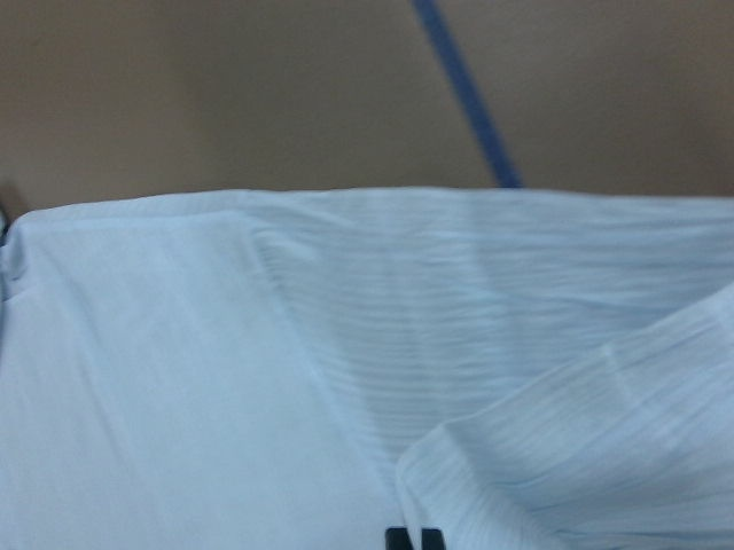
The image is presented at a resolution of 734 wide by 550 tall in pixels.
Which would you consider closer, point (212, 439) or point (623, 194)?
point (623, 194)

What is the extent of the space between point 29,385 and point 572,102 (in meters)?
0.35

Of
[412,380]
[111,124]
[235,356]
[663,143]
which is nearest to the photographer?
[663,143]

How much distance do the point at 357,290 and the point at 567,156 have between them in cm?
11.5

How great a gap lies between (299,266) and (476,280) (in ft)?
0.29

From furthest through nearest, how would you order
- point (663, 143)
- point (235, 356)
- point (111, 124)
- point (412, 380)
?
point (111, 124) → point (235, 356) → point (412, 380) → point (663, 143)

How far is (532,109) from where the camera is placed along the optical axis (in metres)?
0.24

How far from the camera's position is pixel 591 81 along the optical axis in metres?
0.23

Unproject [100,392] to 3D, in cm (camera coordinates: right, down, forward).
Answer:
(-15.8, 7.0, 31.3)

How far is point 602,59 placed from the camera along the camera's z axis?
0.23 m

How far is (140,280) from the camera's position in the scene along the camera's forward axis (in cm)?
30.3

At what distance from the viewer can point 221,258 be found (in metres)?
0.29

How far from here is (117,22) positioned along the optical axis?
0.31 metres

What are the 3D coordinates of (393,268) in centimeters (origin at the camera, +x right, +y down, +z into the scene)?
(1.2, -0.2, 25.9)

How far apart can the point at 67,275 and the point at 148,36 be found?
5.85 inches

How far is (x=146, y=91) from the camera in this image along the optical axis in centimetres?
30.1

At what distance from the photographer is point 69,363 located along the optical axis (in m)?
0.32

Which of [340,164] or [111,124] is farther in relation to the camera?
[111,124]

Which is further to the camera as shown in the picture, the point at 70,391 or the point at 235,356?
the point at 70,391

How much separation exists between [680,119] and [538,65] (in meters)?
0.06

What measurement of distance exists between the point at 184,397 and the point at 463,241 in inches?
6.92

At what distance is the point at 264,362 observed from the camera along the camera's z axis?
0.28 metres

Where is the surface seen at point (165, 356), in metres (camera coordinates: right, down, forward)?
(-0.114, 0.047, 0.299)
